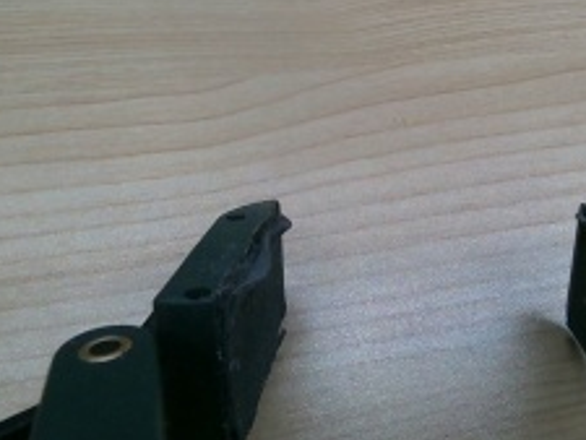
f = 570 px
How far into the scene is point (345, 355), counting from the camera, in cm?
roughly 10.5 centimetres
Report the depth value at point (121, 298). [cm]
roughly 11.5 centimetres
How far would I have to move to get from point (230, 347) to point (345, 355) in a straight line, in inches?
roughly 1.6 inches
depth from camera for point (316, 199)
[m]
roughly 0.125 metres
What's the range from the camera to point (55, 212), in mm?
roughly 129 millimetres
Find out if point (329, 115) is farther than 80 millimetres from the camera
yes
